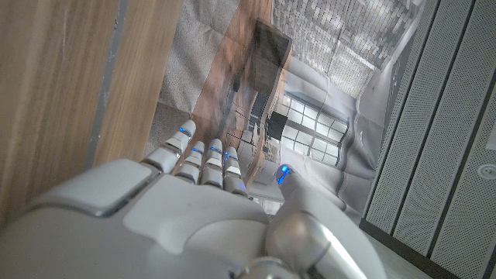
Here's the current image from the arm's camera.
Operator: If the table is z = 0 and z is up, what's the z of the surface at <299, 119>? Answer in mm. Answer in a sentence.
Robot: It's 413 millimeters up.
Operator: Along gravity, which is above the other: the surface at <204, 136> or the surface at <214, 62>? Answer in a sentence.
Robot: The surface at <204, 136> is higher.
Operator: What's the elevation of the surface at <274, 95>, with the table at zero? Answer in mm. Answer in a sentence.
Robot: Its height is 303 millimeters.
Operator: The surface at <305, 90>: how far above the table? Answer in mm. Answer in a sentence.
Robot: Its height is 401 millimeters.
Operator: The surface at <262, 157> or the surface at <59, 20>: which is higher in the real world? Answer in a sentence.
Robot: The surface at <262, 157> is higher.
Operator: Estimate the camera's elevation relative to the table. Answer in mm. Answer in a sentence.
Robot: It's 99 millimeters up.
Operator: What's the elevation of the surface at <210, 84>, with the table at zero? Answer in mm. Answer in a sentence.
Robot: It's 110 millimeters up.
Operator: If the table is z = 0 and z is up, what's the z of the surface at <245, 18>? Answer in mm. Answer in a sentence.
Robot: Its height is 155 millimeters.
